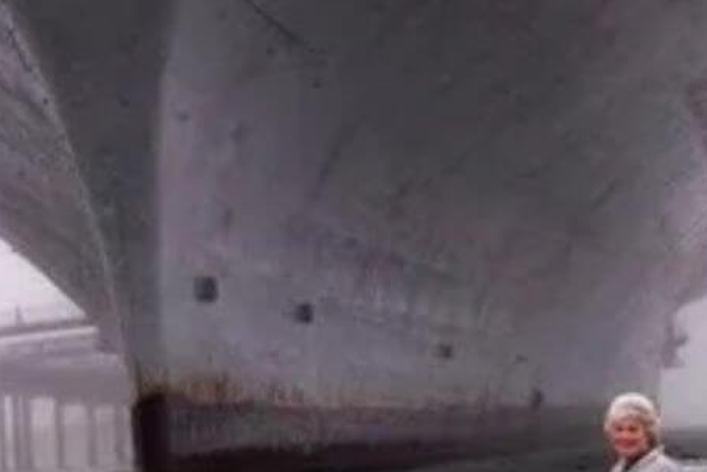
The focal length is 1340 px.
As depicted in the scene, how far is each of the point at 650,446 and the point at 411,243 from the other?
8.57m

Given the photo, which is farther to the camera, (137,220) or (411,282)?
(411,282)

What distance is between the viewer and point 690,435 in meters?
50.0

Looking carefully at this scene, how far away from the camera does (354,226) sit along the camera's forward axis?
1618cm

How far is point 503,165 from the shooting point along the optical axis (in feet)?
59.1

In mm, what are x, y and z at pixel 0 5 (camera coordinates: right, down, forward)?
(-3401, -2224, 13025)

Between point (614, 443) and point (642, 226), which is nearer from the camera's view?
point (614, 443)

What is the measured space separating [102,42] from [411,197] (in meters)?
5.21

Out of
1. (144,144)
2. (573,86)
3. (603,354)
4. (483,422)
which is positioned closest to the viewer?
(144,144)

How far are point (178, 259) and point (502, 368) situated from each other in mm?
9272

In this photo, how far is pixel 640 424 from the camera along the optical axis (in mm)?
8897

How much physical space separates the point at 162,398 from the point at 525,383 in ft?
34.8

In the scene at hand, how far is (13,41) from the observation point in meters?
13.5

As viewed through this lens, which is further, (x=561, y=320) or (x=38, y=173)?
(x=561, y=320)

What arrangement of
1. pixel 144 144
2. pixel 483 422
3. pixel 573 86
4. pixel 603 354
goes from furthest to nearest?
pixel 603 354, pixel 483 422, pixel 573 86, pixel 144 144

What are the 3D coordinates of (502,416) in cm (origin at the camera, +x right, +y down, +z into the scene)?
(253, 307, 2263)

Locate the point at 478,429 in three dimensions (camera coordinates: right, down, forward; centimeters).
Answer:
(203, 312, 2152)

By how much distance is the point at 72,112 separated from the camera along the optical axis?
13429 mm

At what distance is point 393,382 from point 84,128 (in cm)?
634

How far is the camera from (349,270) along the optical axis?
16.4m

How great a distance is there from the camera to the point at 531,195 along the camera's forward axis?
19310mm

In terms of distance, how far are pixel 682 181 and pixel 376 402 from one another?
9631mm

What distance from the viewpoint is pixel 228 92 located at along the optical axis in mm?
13784
